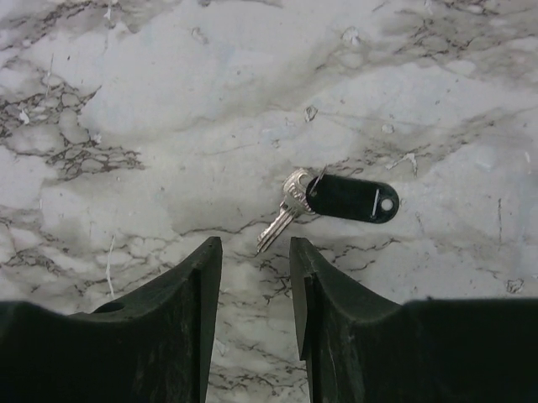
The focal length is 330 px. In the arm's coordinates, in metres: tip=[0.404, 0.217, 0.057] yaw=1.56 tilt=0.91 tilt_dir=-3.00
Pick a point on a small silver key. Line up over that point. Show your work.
Small silver key: pixel (294, 205)
Going straight down, the gripper lands at: (270, 236)
Error right in the image: about 0.014 m
Error up in the image: about 0.017 m
Image right, in the arm's axes = (cos(yaw), sin(yaw)) = (cos(1.56), sin(1.56)) = (0.011, 1.000)
Image up, in the arm's axes = (-sin(yaw), cos(yaw)) = (-1.000, 0.011)
Move = error right * image right + error up * image up = 0.014 * (0.011, 1.000) + 0.017 * (-1.000, 0.011) = (-0.017, 0.014) m
Goal = tip + move = (0.404, 0.217) + (-0.017, 0.014) = (0.387, 0.231) m
Distance to move = sqrt((-0.017)^2 + 0.014^2) = 0.022 m
Lined up to begin with (within 0.02 m)? 0.022 >= 0.02, so no
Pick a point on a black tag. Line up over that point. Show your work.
Black tag: pixel (342, 197)
Going straight down, the gripper lands at: (270, 236)
Error right in the image: about 0.040 m
Error up in the image: about 0.021 m
Image right, in the arm's axes = (cos(yaw), sin(yaw)) = (cos(1.56), sin(1.56)) = (0.011, 1.000)
Image up, in the arm's axes = (-sin(yaw), cos(yaw)) = (-1.000, 0.011)
Move = error right * image right + error up * image up = 0.040 * (0.011, 1.000) + 0.021 * (-1.000, 0.011) = (-0.021, 0.040) m
Goal = tip + move = (0.404, 0.217) + (-0.021, 0.040) = (0.383, 0.257) m
Distance to move = sqrt((-0.021)^2 + 0.040^2) = 0.045 m
Lined up to begin with (within 0.02 m)? 0.045 >= 0.02, so no
